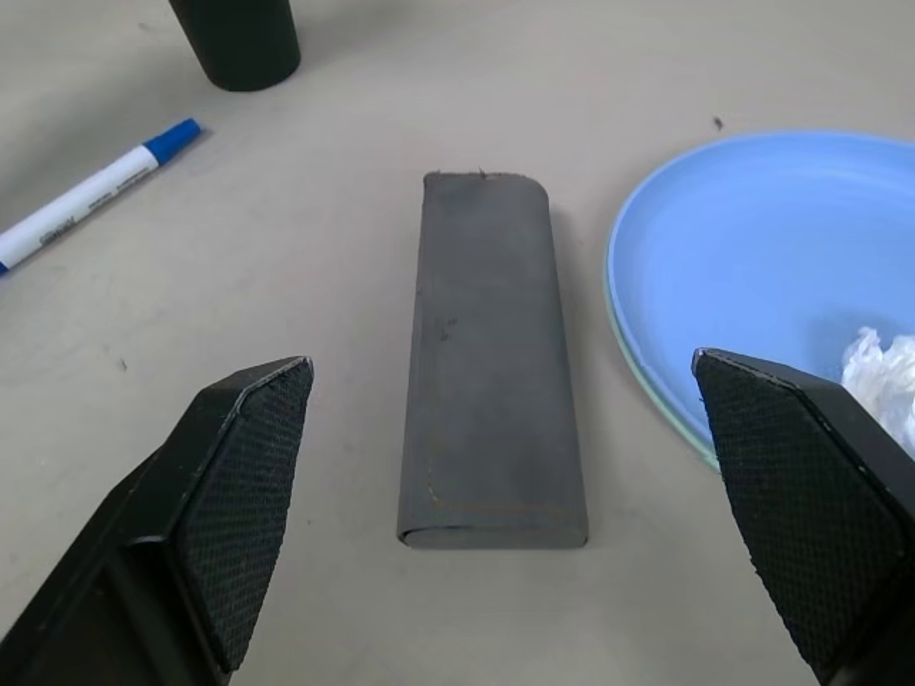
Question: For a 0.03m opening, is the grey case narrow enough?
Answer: Nope.

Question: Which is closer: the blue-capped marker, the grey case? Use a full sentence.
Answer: Of the blue-capped marker and the grey case, nearest the camera position is the grey case.

